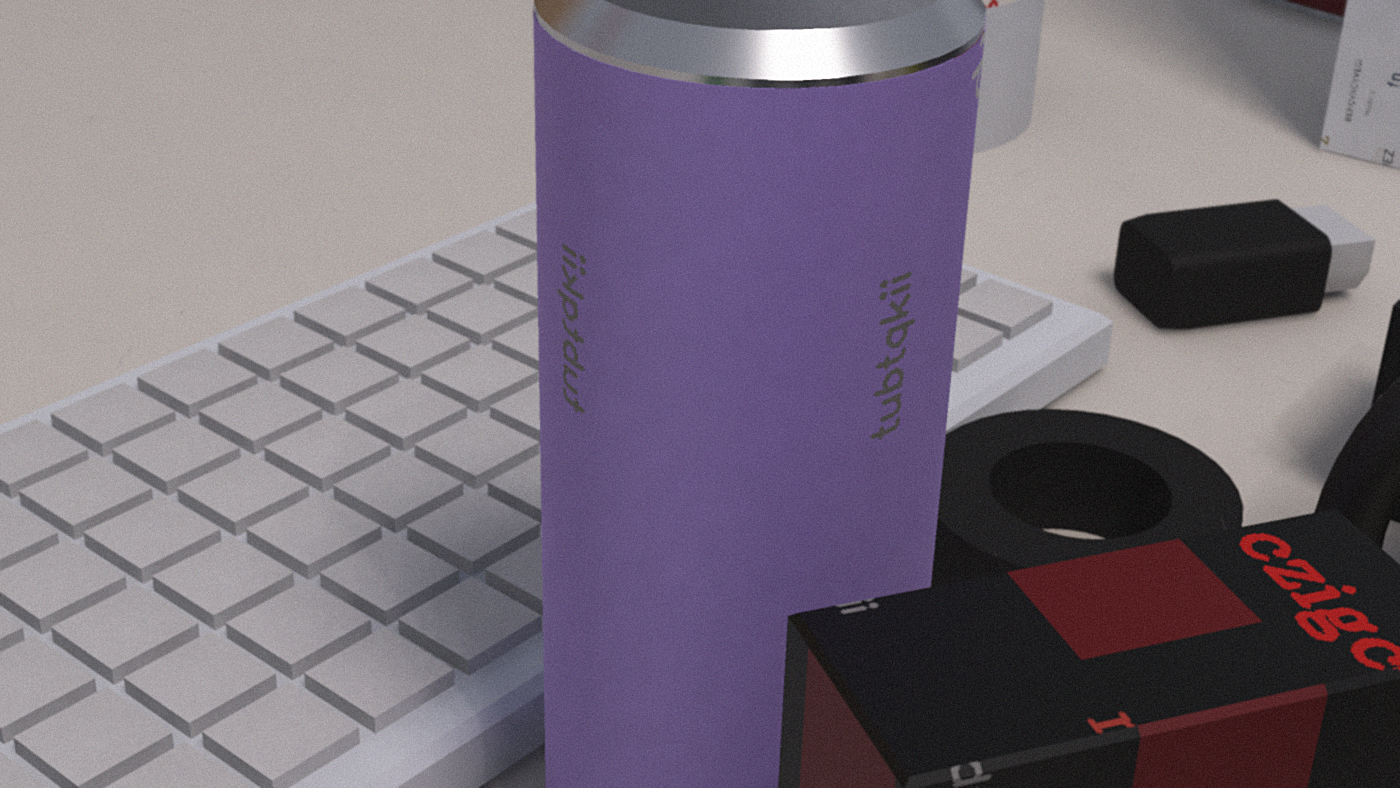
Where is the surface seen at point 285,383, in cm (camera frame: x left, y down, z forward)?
(7.9, -0.2, 38.7)

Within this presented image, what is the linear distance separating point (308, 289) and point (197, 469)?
0.106 meters

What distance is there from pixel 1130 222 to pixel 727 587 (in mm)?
237

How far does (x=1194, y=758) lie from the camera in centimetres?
19.6

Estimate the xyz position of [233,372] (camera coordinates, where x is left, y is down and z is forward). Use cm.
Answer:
(8.9, -0.4, 38.8)

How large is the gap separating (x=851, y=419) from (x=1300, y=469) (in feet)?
0.624

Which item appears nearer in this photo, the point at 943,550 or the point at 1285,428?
the point at 943,550

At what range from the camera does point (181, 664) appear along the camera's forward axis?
12.14 inches

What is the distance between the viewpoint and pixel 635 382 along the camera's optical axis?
0.237 m

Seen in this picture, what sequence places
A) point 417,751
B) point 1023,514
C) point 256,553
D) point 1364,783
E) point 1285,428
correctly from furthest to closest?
point 1285,428, point 1023,514, point 256,553, point 417,751, point 1364,783

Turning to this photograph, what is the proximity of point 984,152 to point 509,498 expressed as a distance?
0.751 feet

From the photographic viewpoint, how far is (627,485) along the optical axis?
0.802 ft

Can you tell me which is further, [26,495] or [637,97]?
[26,495]

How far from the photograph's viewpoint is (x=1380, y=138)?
533mm

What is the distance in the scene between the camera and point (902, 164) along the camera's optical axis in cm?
22.5

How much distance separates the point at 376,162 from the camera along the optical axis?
52.1 cm

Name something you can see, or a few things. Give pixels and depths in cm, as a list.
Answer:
- plug [1237,262]: 44.3 cm

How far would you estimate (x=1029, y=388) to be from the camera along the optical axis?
407mm
